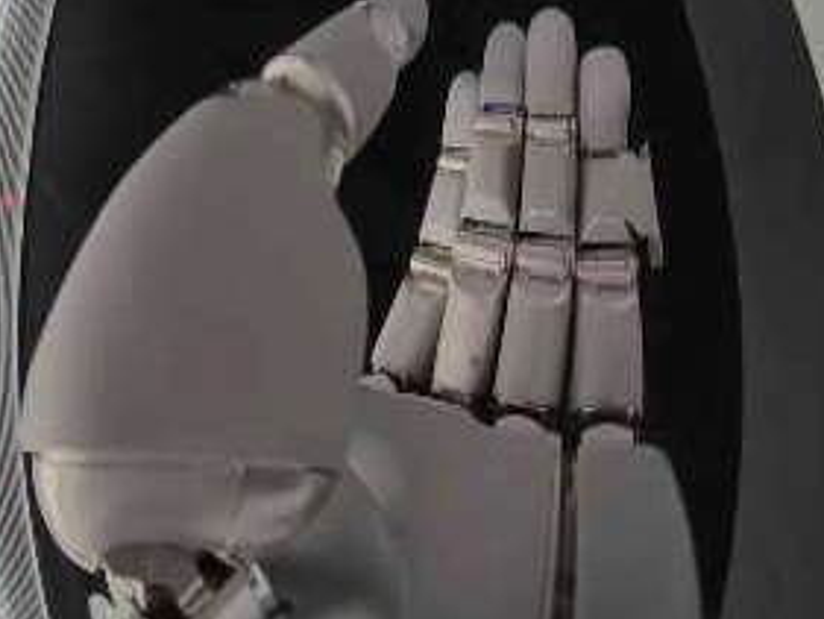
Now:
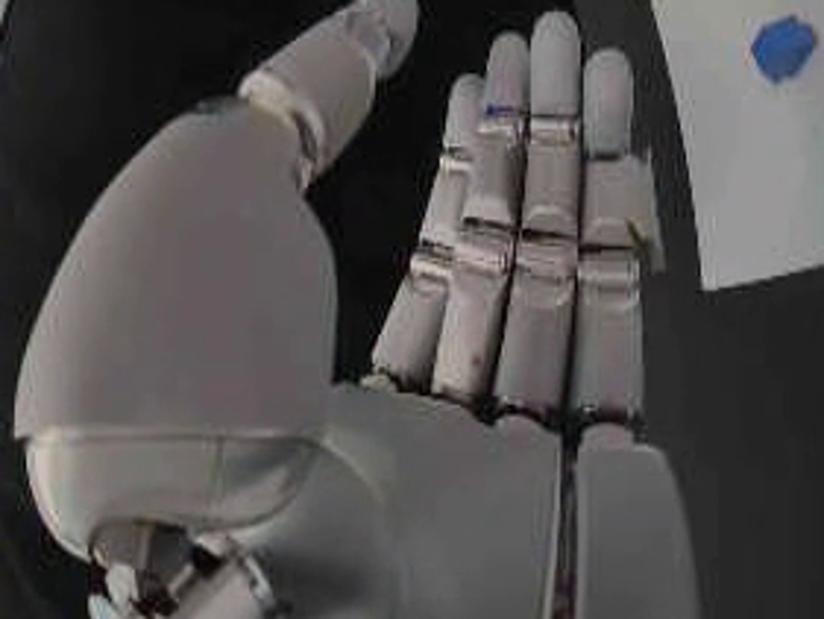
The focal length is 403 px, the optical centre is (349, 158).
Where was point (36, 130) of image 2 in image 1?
[86, 161]
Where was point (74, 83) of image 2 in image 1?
[120, 109]
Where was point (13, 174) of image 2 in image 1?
[67, 208]
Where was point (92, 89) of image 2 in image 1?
[138, 112]
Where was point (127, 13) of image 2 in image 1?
[166, 30]
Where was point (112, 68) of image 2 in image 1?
[157, 88]
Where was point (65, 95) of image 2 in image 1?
[112, 122]
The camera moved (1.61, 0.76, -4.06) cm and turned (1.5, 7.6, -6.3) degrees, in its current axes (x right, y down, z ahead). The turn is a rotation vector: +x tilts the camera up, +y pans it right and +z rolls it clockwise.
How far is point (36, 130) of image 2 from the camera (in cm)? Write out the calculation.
In image 1: (86, 161)
Lens distortion: too large to triangulate
Depth by eye ~ 94.3 cm
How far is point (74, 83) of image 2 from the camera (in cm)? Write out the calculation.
In image 1: (120, 109)
Lens distortion: too large to triangulate
Depth by eye ~ 93.3 cm
